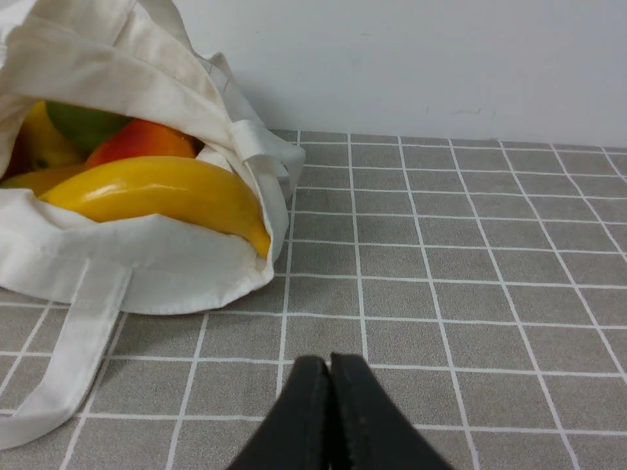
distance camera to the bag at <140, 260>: 33.6 cm
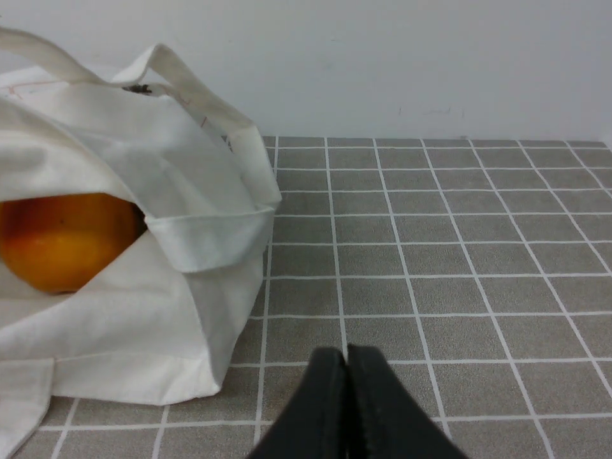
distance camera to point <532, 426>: 30.2 cm
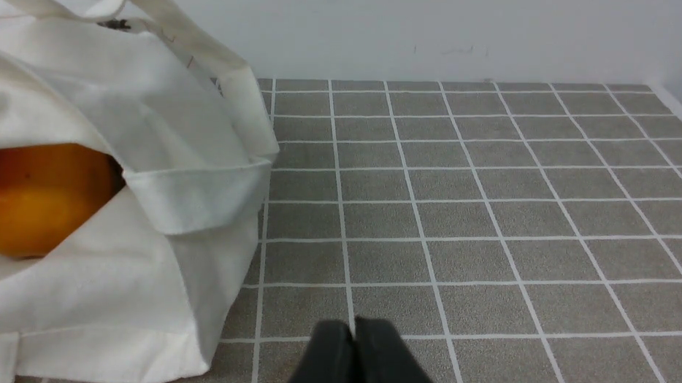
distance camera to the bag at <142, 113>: 25.8 cm
